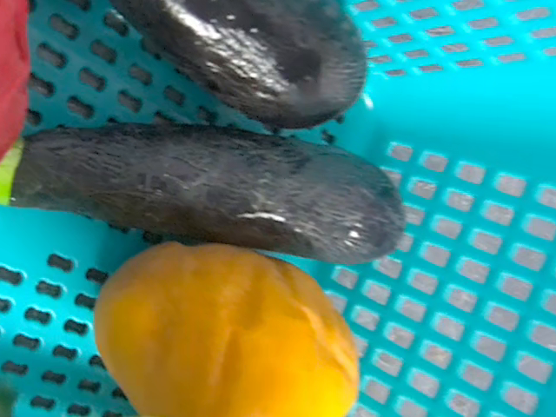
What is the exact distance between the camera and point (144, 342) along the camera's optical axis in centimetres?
16.3

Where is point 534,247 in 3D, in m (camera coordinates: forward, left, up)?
(0.230, -0.083, -0.012)

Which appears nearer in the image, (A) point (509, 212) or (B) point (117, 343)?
(B) point (117, 343)

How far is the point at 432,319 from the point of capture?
0.238 meters

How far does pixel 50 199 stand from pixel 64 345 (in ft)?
0.208

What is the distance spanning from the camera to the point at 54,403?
0.638 feet

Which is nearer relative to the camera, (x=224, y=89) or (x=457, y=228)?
(x=224, y=89)

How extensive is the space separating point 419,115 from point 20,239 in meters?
0.162

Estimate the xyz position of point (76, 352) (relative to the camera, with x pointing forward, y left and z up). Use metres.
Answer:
(0.195, 0.071, -0.047)

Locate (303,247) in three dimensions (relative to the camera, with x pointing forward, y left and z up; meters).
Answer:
(0.209, -0.006, -0.012)

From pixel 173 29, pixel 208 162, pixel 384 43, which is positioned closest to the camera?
pixel 173 29

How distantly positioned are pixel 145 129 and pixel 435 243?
12.6cm

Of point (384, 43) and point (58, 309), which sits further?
point (384, 43)

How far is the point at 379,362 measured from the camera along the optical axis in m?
0.242

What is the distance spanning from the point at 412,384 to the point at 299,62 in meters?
0.124

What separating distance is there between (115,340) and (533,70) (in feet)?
0.522

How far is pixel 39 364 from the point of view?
18.6 cm

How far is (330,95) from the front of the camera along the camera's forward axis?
0.616 feet

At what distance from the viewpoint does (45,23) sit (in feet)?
0.524

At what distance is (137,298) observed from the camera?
0.545ft

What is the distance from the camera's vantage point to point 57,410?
0.641ft

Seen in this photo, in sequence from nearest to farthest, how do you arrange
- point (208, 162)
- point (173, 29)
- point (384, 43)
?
point (173, 29)
point (208, 162)
point (384, 43)

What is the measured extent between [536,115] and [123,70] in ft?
0.474
